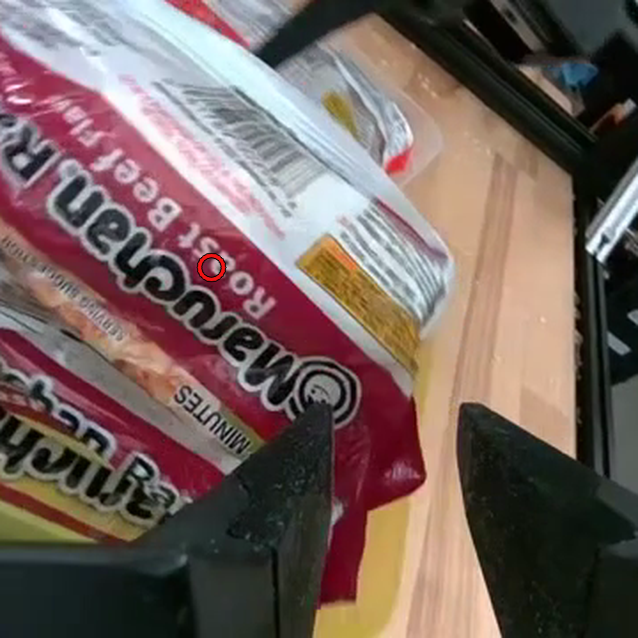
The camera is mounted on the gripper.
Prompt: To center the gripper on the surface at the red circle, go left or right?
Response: left

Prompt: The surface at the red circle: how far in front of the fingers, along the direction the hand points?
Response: around 2.0 cm

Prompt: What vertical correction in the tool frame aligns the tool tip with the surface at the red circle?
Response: up by 2.6 cm

